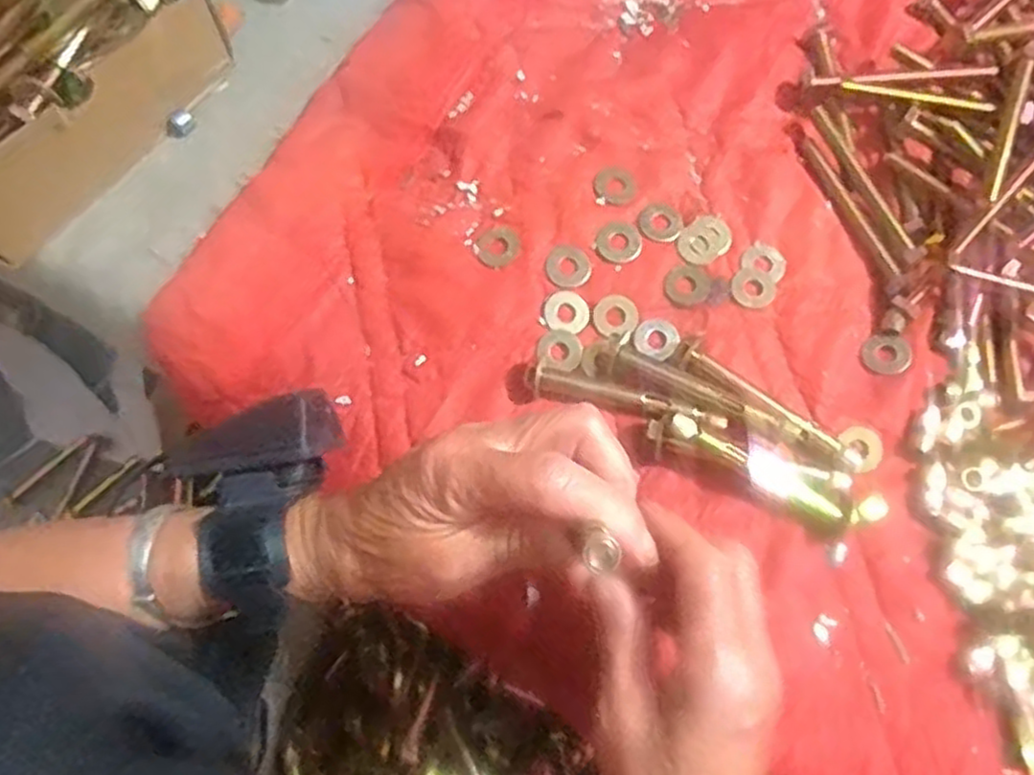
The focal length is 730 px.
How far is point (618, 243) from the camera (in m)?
0.402
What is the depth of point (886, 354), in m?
0.390
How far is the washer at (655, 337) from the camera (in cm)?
39.0
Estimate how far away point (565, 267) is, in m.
0.399
